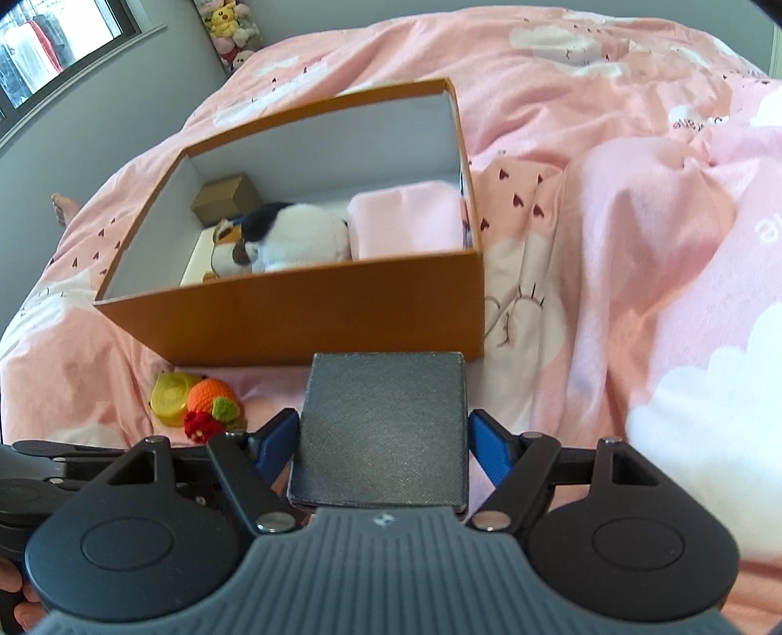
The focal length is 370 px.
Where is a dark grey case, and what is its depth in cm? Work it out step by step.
Position in the image: (384, 422)
Endpoints: (300, 426), (467, 433)
Span in the image = √((467 − 300)² + (433 − 426)²) = 167 px
Real span ≈ 6.1 cm
Distance from the camera = focal length × real span ÷ span in the image = 370 × 6.1 ÷ 167 = 13.5 cm
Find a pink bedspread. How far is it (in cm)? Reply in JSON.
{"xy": [625, 146], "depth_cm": 21.4}
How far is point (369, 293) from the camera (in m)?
0.199
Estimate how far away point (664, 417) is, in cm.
13.7
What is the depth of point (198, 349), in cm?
27.9
